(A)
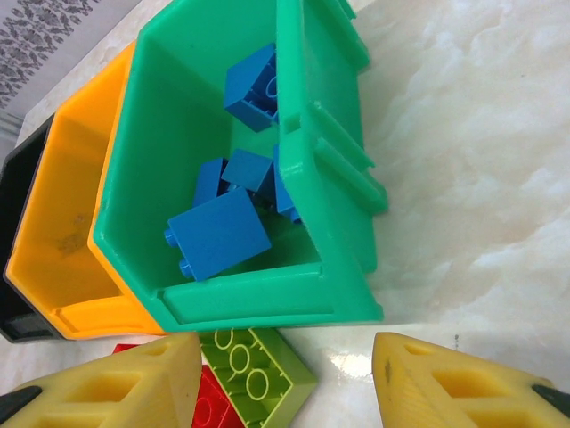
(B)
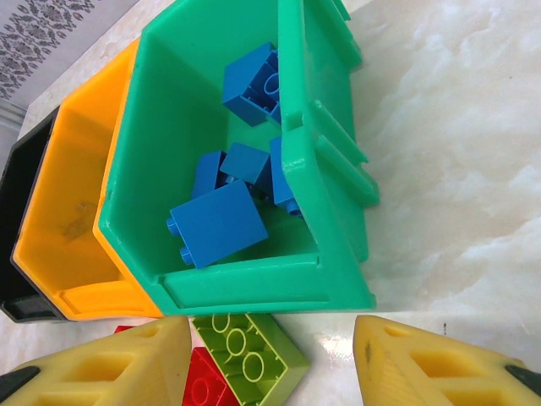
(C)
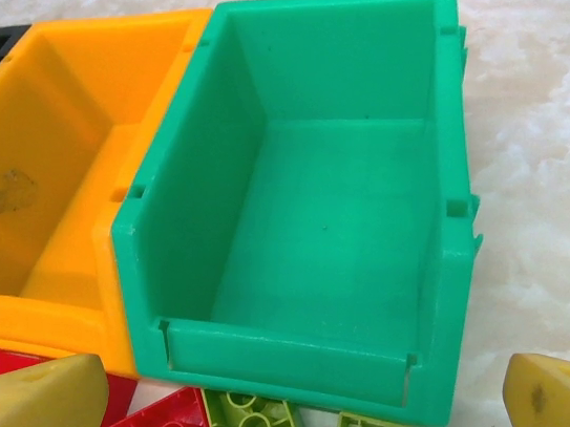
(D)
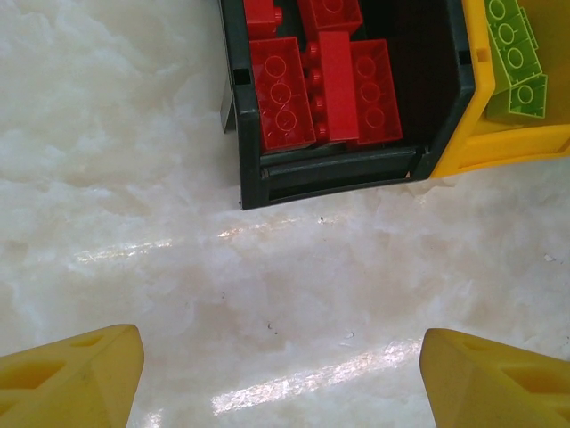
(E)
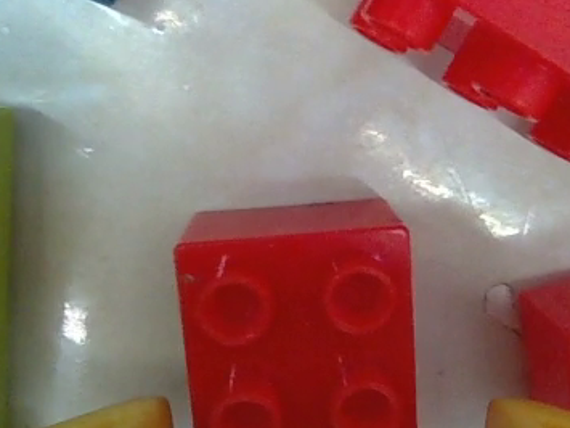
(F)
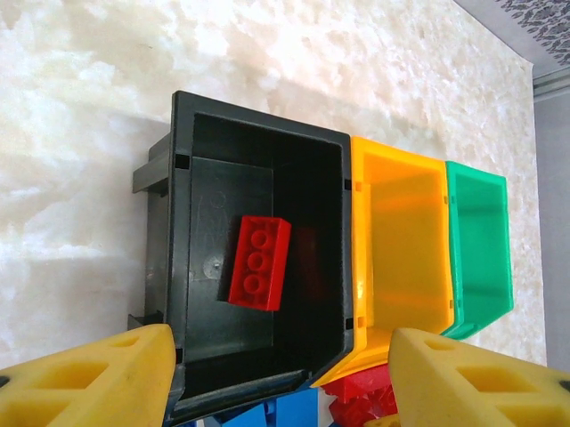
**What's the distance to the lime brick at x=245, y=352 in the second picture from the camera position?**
~16.4 cm

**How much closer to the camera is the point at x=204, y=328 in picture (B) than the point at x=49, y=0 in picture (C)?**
27.5 cm

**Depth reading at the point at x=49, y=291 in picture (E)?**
~10.4 cm

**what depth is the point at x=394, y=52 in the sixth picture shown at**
~40.4 cm

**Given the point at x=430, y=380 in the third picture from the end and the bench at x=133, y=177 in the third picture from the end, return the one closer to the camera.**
The point at x=430, y=380 in the third picture from the end

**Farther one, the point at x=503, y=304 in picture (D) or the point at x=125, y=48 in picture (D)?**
The point at x=503, y=304 in picture (D)

